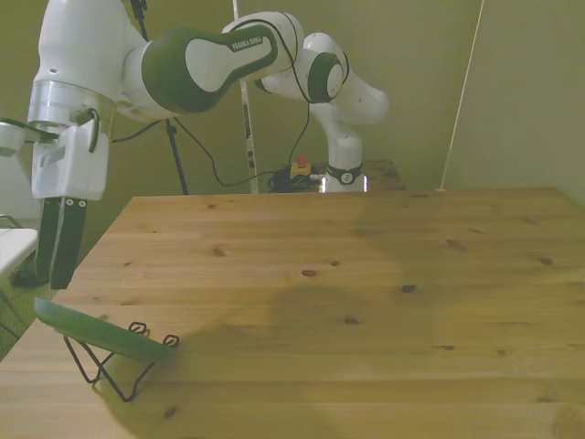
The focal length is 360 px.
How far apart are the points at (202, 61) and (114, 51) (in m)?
0.108
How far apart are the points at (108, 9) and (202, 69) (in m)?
0.129
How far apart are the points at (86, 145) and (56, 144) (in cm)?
7.4
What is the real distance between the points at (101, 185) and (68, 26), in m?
0.186
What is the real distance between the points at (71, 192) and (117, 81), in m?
0.175
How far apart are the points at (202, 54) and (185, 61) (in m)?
0.026
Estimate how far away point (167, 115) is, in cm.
47.7
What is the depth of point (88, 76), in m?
0.405
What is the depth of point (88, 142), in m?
0.358
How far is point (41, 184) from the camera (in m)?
0.433
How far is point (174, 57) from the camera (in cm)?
40.5
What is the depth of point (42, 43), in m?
0.397
